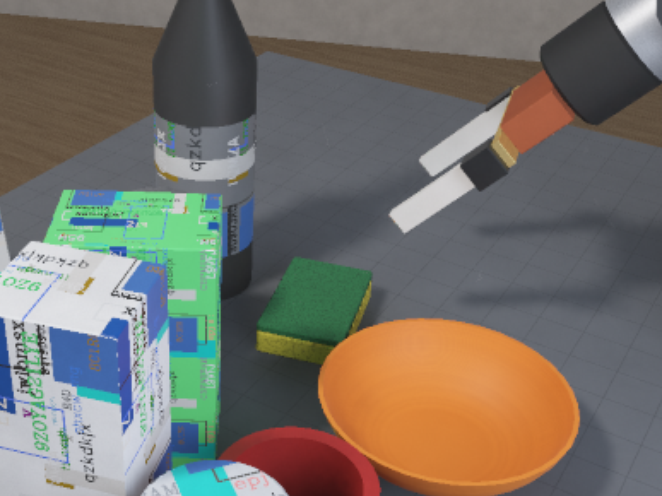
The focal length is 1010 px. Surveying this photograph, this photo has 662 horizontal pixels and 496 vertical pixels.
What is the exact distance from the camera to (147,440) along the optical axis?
1.574ft

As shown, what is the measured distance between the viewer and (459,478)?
638 mm

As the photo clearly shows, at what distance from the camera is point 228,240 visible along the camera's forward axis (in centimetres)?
76.7

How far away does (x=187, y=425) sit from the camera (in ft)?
2.00

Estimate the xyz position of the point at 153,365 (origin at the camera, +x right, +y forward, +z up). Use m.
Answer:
(-0.083, 0.468, -0.055)

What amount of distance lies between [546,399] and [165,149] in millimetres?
317

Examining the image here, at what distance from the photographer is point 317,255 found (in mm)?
859

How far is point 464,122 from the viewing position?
1115 mm

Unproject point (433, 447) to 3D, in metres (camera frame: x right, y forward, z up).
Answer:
(0.066, 0.660, -0.128)

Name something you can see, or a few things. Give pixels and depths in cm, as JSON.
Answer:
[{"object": "bottle", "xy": [209, 89], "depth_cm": 69.7}, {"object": "sponge", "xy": [313, 310], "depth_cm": 74.6}]

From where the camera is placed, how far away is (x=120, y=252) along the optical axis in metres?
0.54

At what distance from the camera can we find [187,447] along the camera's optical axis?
61.9 cm
